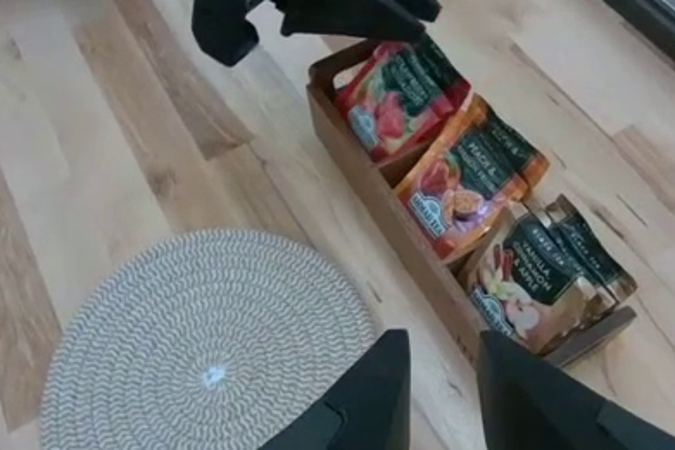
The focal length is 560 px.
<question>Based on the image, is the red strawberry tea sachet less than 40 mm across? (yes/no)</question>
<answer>no</answer>
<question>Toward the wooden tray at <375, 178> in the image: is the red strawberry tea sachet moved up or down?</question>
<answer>down</answer>
